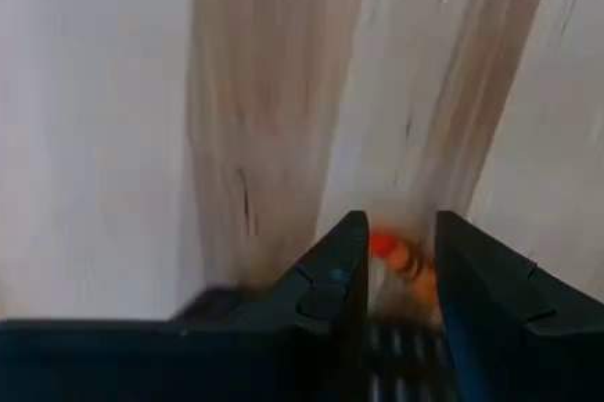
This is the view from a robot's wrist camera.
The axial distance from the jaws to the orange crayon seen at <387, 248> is 0.023 m.
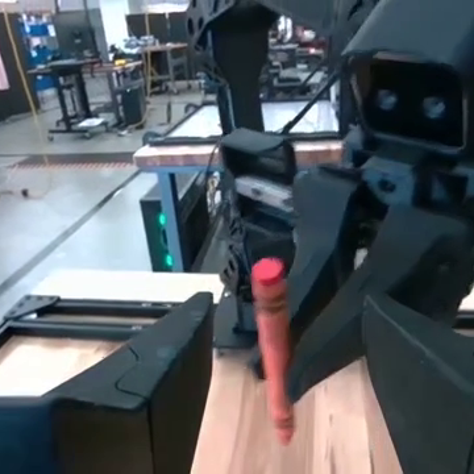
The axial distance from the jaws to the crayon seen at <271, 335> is 0.014 m.
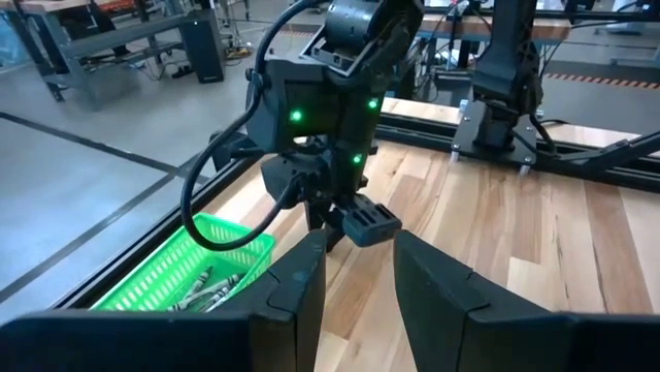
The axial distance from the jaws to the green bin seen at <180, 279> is 0.221 m.
